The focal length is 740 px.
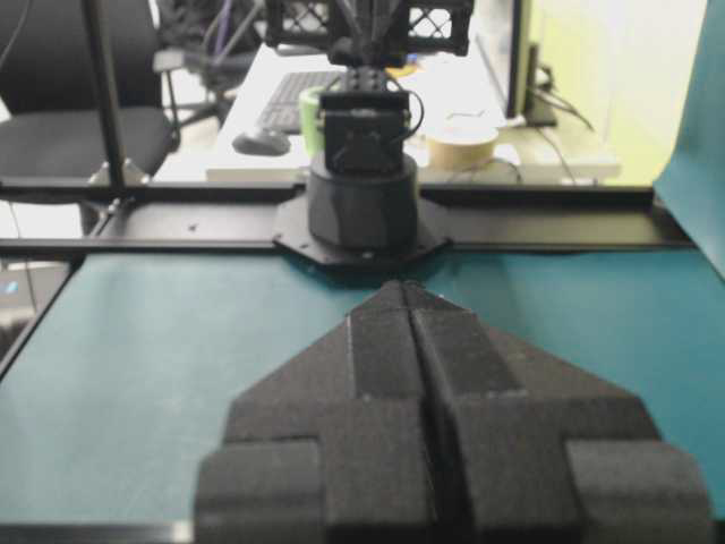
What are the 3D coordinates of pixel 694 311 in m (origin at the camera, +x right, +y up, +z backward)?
(0.284, -0.024, -0.619)

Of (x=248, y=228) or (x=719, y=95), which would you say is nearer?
(x=719, y=95)

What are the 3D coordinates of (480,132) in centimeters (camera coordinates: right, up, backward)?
(16.4, 20.2, -98.5)

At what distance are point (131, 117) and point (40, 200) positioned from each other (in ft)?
3.666

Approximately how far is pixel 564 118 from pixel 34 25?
139.0 cm

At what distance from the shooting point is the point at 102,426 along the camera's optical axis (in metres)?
0.510

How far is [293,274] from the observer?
68.8 centimetres

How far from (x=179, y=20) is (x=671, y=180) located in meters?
2.912

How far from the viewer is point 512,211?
79.2 cm

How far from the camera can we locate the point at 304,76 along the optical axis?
1360 mm

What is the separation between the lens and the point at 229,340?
1.956 ft

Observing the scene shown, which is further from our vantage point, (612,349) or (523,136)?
(523,136)

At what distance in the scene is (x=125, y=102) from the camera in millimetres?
1914

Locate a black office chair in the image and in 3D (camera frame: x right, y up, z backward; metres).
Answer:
[51, 91], at (-0.806, 0.504, -1.935)

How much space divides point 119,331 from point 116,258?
0.430ft

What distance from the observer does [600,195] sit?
2.628 ft

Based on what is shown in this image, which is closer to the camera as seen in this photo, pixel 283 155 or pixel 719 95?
pixel 719 95

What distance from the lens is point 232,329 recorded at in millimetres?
611
